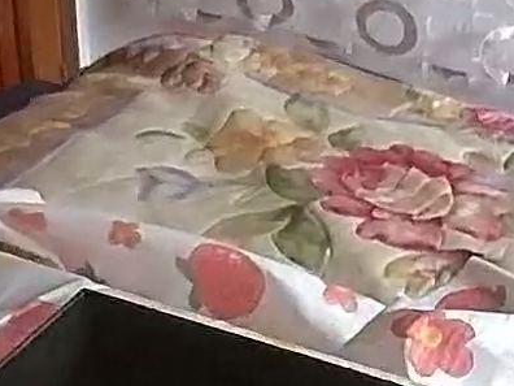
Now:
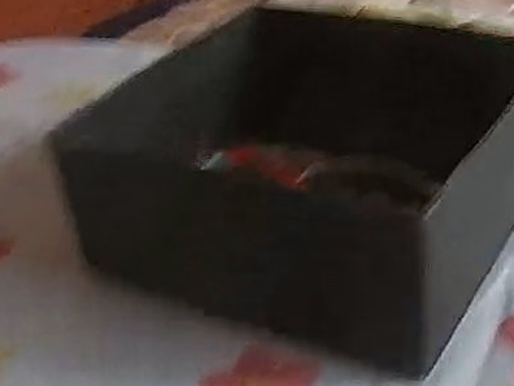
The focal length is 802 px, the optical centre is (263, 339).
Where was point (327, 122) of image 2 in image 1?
out of view
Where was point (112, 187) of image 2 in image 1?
out of view
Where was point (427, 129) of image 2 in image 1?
out of view
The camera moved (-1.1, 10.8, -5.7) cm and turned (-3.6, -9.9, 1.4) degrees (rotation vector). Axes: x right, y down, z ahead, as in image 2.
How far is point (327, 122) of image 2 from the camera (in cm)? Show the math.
In image 1: out of view, so can't triangulate
Estimated depth: about 31.5 cm
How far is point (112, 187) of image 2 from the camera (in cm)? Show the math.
In image 1: out of view, so can't triangulate
Estimated depth: about 23.7 cm
